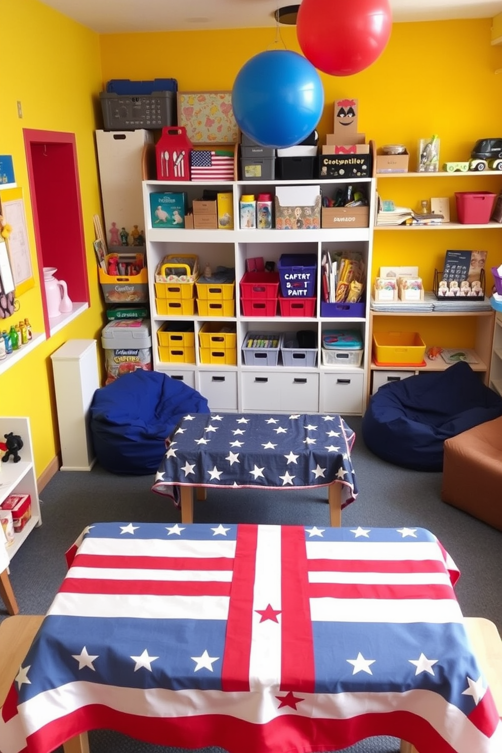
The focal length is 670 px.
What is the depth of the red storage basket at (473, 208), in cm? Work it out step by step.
Endpoints: (455, 204), (495, 204)
Physical span ≈ 25.5 cm
Apparent span = 495 - 455 = 40 px
Depth = focal length * physical span / apparent span = 670 * 25.5 / 40 = 427.1 cm
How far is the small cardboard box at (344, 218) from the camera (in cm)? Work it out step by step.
Endpoints: (321, 218), (369, 217)
Physical span ≈ 30.8 cm
Apparent span = sqrt((369 - 321)^2 + (218 - 217)^2) = 48 px
Depth = focal length * physical span / apparent span = 670 * 30.8 / 48 = 429.9 cm
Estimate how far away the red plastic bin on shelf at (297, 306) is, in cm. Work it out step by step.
Endpoints: (279, 307), (316, 307)
Physical span ≈ 24.6 cm
Apparent span = 316 - 279 = 37 px
Depth = focal length * physical span / apparent span = 670 * 24.6 / 37 = 445.5 cm
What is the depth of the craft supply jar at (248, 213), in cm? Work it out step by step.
Endpoints: (247, 194), (247, 229)
Physical span ≈ 22.6 cm
Apparent span = 229 - 194 = 35 px
Depth = focal length * physical span / apparent span = 670 * 22.6 / 35 = 432.6 cm
